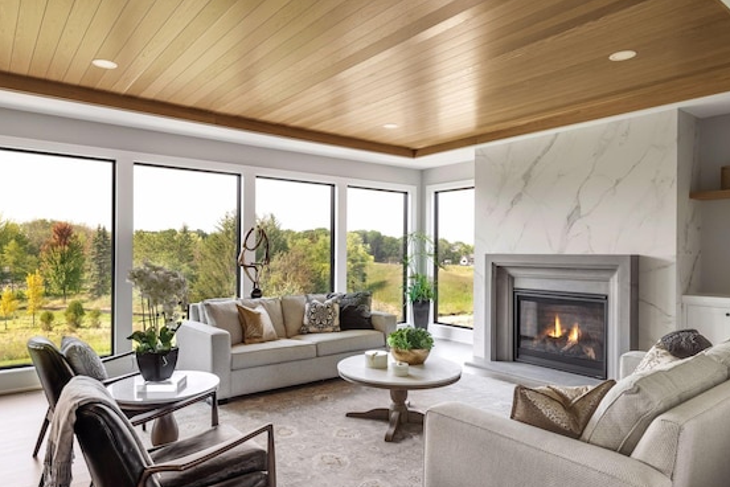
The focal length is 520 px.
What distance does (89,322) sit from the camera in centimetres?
497

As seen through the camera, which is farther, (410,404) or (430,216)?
(430,216)

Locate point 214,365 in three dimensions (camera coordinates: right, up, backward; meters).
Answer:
(-1.25, -1.02, -4.26)

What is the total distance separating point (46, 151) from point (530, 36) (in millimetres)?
4296

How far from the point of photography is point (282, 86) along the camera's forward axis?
4.21m

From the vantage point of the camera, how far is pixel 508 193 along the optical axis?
5.82 m

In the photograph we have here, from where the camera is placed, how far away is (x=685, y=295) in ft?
14.9

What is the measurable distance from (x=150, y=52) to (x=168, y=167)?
7.21 ft

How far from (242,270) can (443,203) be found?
3208 millimetres

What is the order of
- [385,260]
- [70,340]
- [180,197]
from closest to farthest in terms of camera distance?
[70,340], [180,197], [385,260]

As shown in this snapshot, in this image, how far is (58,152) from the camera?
4.84 meters

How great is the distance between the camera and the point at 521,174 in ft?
18.7

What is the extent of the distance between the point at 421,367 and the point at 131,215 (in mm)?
3303

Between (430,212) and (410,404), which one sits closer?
(410,404)

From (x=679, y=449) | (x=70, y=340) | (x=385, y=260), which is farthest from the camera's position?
(x=385, y=260)

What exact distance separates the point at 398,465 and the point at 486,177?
12.4 ft

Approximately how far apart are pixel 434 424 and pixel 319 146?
173 inches

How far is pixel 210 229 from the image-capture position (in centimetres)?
577

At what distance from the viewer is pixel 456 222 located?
24.4 feet

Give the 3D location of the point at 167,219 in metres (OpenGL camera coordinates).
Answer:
(-2.11, 0.26, -5.48)

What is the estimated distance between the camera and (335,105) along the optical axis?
4.77 m

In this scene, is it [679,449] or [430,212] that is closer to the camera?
[679,449]

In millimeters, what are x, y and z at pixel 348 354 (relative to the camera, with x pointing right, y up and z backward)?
(-169, -1119, -5192)
